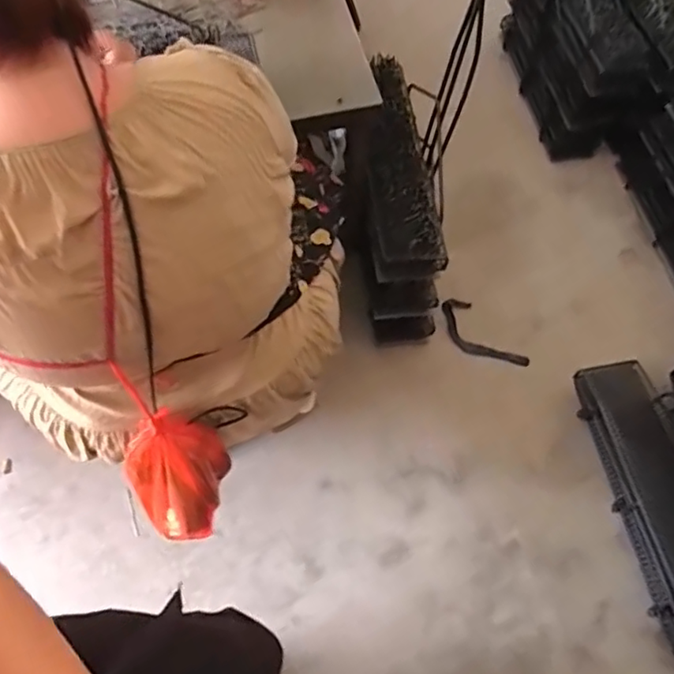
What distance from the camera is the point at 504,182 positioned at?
1854 millimetres

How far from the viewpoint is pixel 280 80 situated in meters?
1.40

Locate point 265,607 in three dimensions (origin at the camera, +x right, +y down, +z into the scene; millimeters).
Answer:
(-157, 593, 1278)

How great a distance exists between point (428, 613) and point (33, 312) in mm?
988

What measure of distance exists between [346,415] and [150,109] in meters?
0.97

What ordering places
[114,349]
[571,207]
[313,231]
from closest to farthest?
[114,349] → [313,231] → [571,207]

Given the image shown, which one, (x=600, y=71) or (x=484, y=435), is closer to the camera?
(x=484, y=435)

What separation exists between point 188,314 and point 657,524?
109.8cm

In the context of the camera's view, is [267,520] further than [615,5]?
No

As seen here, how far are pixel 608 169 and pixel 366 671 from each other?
165.0 cm

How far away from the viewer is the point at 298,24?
1.36 meters

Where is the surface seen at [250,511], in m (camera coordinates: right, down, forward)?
(-0.201, 0.404, 1.351)

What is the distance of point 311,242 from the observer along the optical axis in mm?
1064

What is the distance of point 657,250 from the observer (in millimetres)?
1736

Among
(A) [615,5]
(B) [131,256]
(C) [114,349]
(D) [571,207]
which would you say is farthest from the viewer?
(D) [571,207]

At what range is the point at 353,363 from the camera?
1.54 m

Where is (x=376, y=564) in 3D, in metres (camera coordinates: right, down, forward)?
(0.088, 0.500, 1.280)

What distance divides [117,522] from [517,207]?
142.4 cm

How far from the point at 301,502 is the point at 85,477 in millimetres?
502

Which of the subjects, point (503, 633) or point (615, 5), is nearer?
point (503, 633)

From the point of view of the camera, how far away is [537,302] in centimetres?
163.3

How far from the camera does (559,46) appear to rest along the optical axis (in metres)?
1.79

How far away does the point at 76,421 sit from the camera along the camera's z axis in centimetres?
89.4
